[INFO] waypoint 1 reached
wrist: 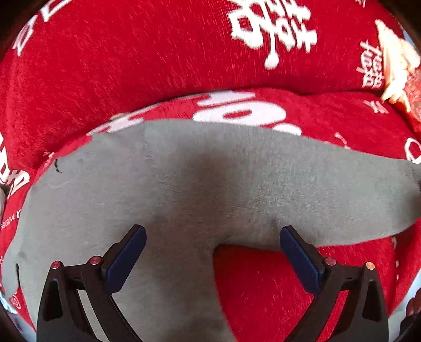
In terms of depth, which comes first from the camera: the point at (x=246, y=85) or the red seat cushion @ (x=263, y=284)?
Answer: red seat cushion @ (x=263, y=284)
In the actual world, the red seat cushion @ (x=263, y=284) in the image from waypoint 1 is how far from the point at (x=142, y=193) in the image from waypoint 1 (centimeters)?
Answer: 13.9
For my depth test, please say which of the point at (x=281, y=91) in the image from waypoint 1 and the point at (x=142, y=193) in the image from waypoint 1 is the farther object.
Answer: point at (x=281, y=91) in the image from waypoint 1
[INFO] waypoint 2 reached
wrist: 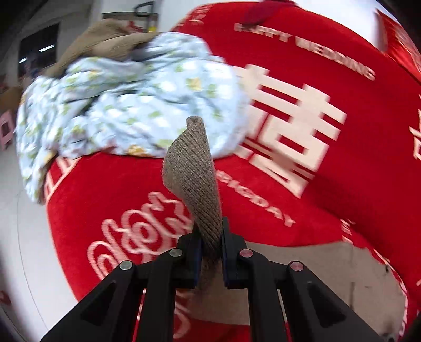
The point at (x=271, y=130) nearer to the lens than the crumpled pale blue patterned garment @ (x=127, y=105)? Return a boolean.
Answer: False
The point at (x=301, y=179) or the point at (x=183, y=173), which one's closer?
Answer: point at (x=183, y=173)
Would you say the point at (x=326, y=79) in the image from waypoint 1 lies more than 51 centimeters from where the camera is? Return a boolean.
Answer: False
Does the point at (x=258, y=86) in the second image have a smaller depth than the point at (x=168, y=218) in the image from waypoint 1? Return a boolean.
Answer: False
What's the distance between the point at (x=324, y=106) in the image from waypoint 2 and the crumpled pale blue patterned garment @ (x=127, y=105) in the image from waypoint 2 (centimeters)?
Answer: 45.7
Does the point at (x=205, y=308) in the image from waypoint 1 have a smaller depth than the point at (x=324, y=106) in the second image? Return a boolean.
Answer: True
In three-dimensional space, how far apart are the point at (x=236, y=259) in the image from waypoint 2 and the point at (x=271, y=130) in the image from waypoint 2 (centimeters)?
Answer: 37.4
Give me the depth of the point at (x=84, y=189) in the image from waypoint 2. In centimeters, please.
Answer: 22.2
